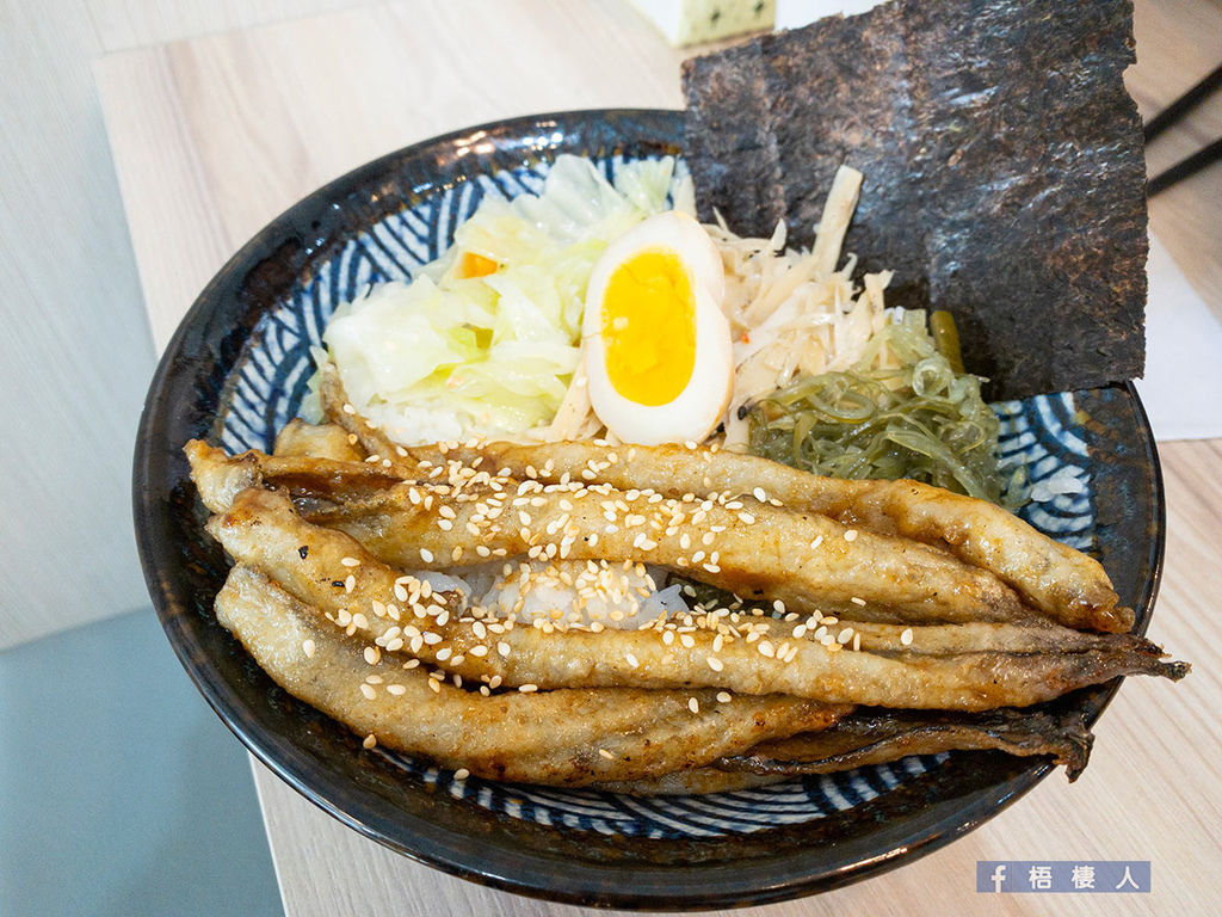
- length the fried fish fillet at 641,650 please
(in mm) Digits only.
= 185
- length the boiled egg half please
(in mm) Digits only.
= 57
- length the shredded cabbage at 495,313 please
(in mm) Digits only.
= 115
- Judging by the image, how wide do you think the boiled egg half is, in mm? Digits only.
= 36
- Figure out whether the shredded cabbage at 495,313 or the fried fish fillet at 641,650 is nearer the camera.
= fried fish fillet
